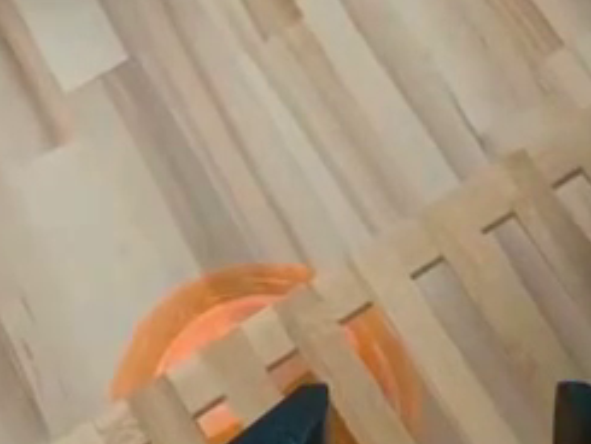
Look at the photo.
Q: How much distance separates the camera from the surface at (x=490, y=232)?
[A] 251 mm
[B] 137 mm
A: A
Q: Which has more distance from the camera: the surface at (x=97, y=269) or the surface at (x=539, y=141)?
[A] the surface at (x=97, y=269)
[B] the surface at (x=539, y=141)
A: A
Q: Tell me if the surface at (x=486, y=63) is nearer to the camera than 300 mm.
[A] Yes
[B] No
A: B
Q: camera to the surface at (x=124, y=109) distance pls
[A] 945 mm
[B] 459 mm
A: B
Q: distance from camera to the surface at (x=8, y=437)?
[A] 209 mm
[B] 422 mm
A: B
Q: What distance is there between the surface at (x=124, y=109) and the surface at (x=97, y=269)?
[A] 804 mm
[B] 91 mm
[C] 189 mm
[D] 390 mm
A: B
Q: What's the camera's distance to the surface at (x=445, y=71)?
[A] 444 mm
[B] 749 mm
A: A
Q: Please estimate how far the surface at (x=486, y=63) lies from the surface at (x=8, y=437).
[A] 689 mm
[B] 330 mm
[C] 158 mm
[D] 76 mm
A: B
